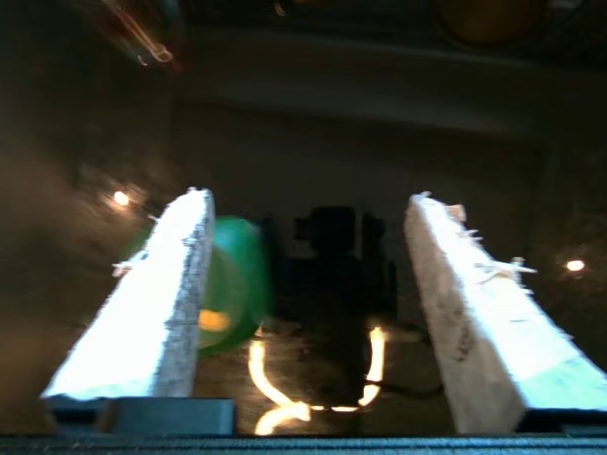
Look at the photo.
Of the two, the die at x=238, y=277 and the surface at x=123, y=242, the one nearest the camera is the die at x=238, y=277.
